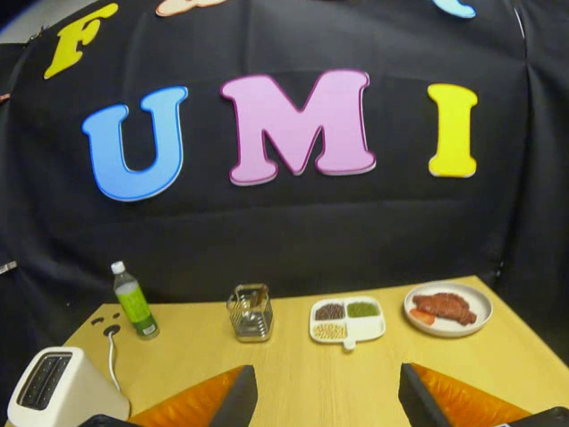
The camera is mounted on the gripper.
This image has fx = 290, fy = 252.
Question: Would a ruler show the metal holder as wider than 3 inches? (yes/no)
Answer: yes

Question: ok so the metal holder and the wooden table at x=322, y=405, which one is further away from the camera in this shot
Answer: the metal holder

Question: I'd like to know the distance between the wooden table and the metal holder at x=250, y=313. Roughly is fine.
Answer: 10 inches

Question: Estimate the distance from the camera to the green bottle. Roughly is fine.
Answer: 22 inches

